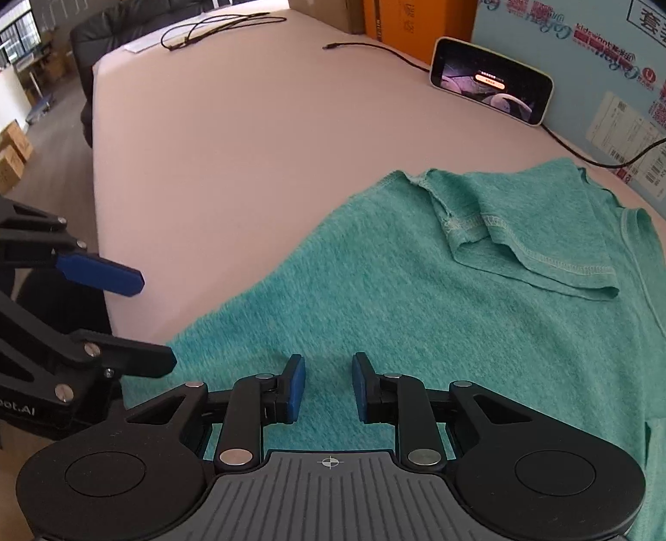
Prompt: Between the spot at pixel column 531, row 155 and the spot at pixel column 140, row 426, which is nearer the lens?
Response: The spot at pixel column 140, row 426 is in front.

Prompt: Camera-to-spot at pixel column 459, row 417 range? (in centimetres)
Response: Roughly 7.5 centimeters.

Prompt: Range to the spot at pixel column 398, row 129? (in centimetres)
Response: About 29.2 centimeters from the camera.

